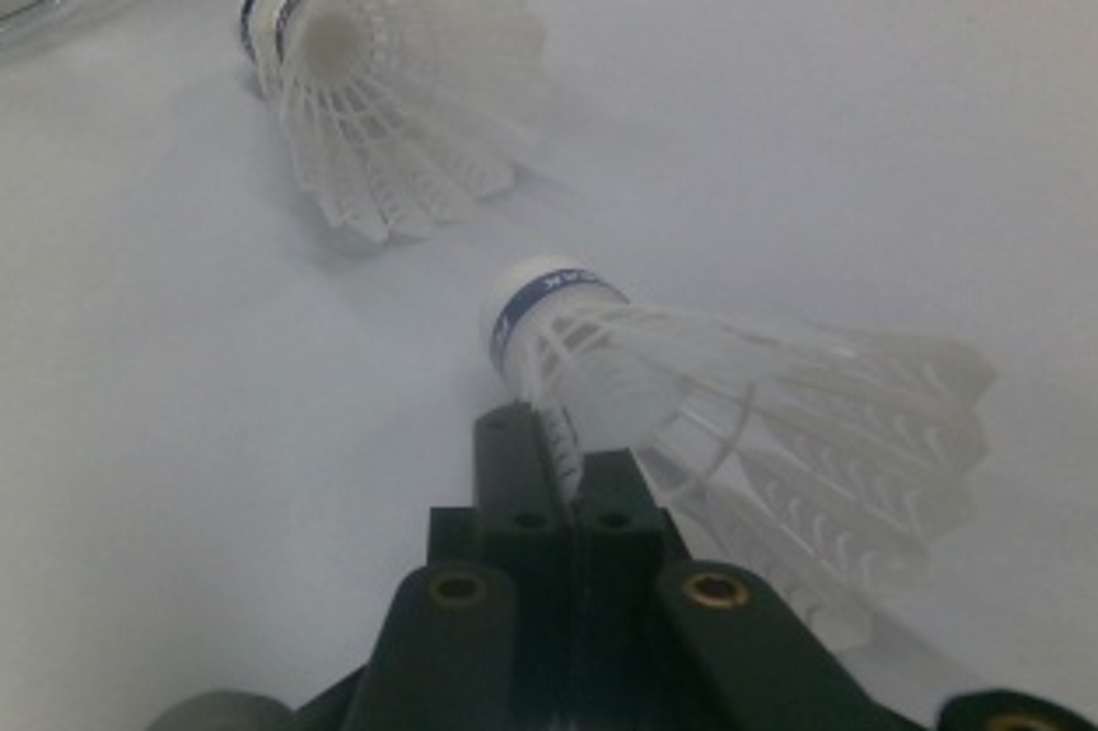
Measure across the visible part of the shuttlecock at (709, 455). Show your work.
Real size ≈ 6.2 cm
Edges: (547, 421), (968, 511)
Apparent size = sqrt((968 - 547)^2 + (511 - 421)^2) = 431 px
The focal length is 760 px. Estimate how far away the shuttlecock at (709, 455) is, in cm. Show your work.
Depth = focal length * real size / apparent size = 760 * 6.2 / 431 = 10.9 cm
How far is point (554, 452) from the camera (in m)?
0.098
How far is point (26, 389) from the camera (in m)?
0.167
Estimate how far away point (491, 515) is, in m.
0.080
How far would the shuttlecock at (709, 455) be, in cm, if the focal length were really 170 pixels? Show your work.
Depth = focal length * real size / apparent size = 170 * 6.2 / 431 = 2.4 cm
